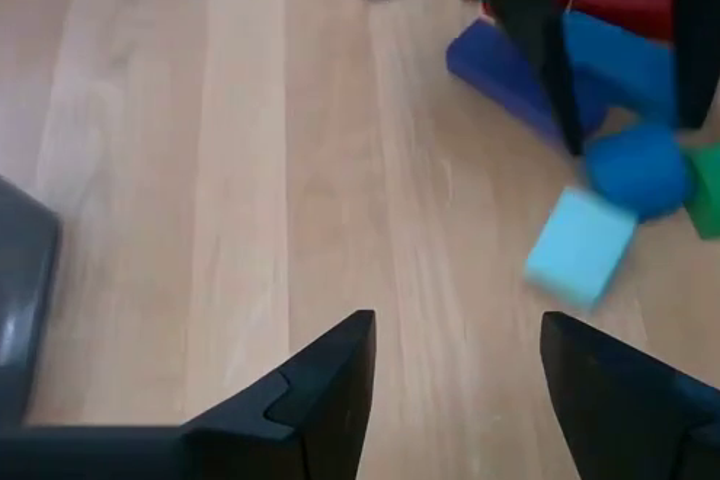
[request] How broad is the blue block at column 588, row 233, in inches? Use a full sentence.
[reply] A gripper closing on the blue block at column 588, row 233 needs an opening of about 1.1 in.
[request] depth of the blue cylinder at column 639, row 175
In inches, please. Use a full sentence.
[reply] The depth of the blue cylinder at column 639, row 175 is 6.9 in.
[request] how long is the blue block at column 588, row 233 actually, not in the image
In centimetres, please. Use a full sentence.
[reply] Measured end to end, the blue block at column 588, row 233 is approximately 4.0 cm.
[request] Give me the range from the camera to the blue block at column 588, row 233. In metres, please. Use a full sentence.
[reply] From where the picture was taken, the blue block at column 588, row 233 is about 0.176 m away.
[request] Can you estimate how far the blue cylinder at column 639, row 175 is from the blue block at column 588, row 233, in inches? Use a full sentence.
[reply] In the real scene, the blue block at column 588, row 233 and the blue cylinder at column 639, row 175 are separated by 1.1 in, point to point.
